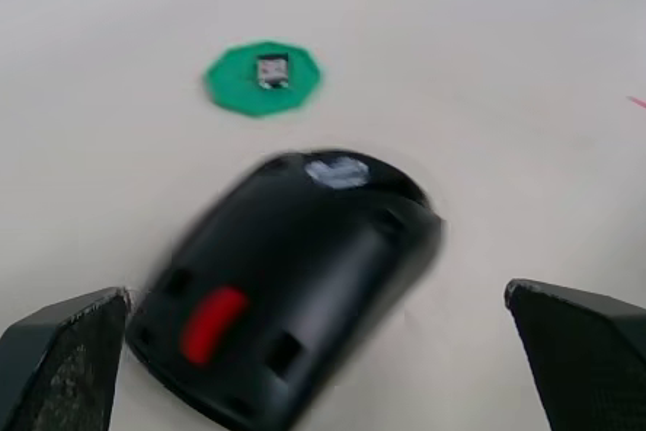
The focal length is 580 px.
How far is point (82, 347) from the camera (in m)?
0.080
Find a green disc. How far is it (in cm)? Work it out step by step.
Position in the image: (246, 85)
Endpoints: (209, 90), (317, 67)
Size in the image = √((317 - 209)² + (90 - 67)²) = 110 px
Actual size ≈ 4.8 cm
Distance = focal length · actual size / size in the image = 580 · 4.8 / 110 = 25.3 cm
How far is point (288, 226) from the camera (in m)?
0.158
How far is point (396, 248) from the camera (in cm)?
15.8
